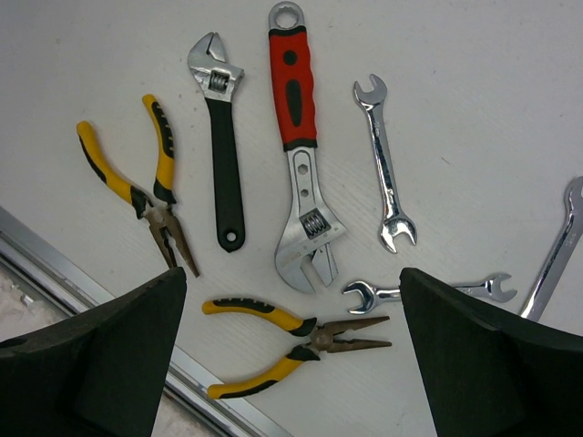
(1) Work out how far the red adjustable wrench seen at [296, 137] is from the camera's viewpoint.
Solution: 30.0 cm
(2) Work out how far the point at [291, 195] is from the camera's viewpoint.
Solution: 30.8 cm
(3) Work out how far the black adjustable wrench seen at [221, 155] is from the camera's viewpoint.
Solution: 30.5 cm
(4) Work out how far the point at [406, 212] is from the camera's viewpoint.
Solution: 31.1 cm
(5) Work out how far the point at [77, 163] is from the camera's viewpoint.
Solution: 31.0 cm
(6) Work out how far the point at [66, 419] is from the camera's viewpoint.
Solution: 7.3 cm
